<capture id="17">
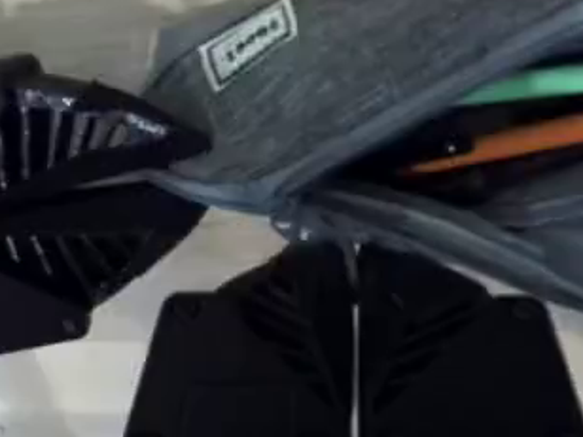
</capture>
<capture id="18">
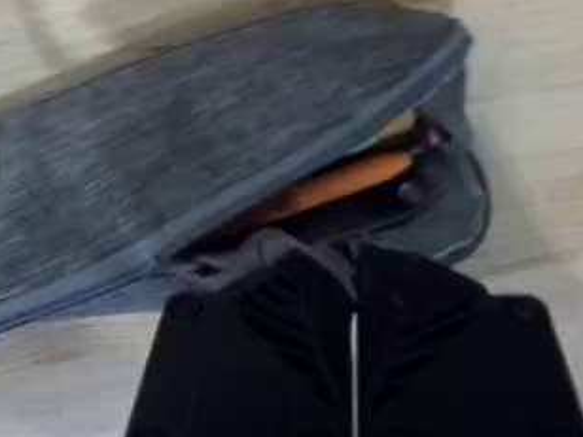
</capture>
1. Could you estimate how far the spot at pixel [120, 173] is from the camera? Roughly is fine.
226 mm
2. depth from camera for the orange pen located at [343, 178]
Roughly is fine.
255 mm
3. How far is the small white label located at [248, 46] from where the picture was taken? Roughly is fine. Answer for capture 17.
234 mm
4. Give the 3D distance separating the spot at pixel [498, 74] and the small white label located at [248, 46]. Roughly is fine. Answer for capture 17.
85 mm
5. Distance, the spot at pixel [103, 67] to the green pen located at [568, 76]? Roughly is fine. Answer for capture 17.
187 mm
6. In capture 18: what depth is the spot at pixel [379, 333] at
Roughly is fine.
139 mm
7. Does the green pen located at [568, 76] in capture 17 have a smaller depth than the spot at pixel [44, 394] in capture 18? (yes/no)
yes
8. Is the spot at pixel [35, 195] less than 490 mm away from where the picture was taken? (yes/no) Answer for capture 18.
yes
